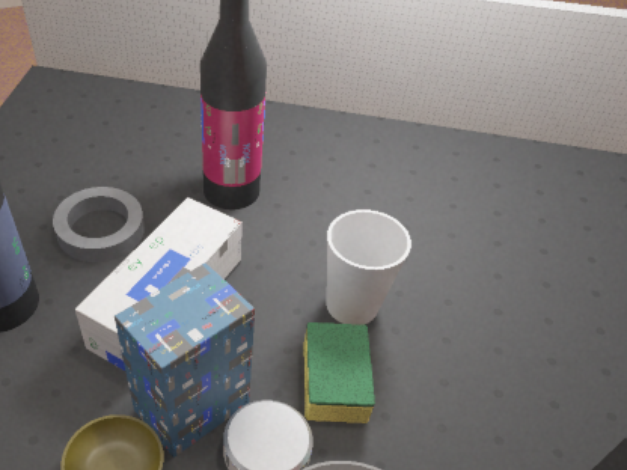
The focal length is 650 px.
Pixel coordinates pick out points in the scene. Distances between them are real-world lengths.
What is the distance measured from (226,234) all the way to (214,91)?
159 millimetres

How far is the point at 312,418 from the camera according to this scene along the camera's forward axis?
2.129 ft

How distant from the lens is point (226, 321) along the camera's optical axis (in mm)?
534

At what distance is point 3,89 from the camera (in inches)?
98.17

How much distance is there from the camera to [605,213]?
36.55 inches

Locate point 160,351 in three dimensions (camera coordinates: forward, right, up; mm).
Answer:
(505, -122, -93)

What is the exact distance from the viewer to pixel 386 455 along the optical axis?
2.090ft

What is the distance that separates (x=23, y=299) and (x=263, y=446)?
31.5 centimetres

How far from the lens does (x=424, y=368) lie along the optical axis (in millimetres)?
717

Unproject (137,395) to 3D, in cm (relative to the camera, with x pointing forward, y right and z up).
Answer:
(59.4, -16.7, -15.3)

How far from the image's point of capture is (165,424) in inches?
22.34

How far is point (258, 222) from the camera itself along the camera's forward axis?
0.852 meters
